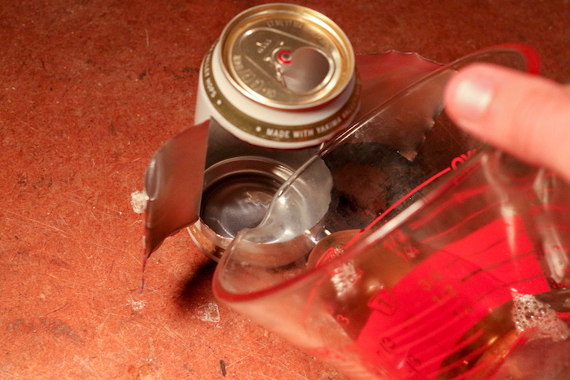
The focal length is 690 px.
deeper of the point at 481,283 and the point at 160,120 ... the point at 160,120
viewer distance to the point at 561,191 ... 25.8 cm
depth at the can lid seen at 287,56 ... 27.4 cm
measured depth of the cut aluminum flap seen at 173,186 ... 26.1 cm
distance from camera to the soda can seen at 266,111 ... 26.2 cm
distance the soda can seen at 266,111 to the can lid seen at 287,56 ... 2.7 cm
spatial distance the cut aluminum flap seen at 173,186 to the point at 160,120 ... 8.7 cm
